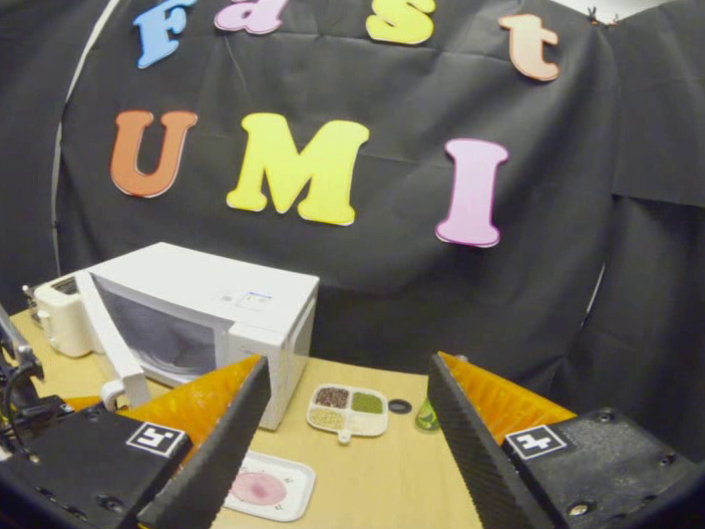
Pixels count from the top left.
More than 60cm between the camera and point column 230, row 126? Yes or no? yes
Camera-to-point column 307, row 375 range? 71.4cm
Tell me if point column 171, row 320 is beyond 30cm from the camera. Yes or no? yes
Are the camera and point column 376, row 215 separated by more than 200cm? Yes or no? no
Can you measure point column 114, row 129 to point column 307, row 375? 107.8cm
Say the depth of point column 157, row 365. 55.0cm
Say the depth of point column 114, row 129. 78.8cm
